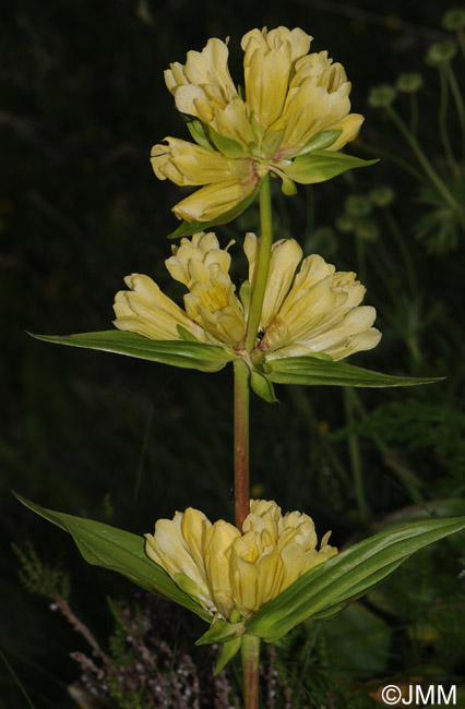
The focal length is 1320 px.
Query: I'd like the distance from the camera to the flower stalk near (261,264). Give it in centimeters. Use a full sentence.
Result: The camera sees the flower stalk near (261,264) at a depth of 43.4cm.
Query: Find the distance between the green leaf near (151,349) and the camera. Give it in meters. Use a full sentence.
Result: The estimated depth of the green leaf near (151,349) from the camera is 0.440m.
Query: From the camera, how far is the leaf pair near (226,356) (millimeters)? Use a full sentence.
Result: The distance from the camera to the leaf pair near (226,356) is 451mm.
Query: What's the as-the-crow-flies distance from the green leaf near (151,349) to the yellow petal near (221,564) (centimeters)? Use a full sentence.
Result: Going straight from the green leaf near (151,349) to the yellow petal near (221,564) covers 7.4cm.
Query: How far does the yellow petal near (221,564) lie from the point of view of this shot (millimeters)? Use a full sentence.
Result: In camera coordinates, the yellow petal near (221,564) has a depth of 431mm.
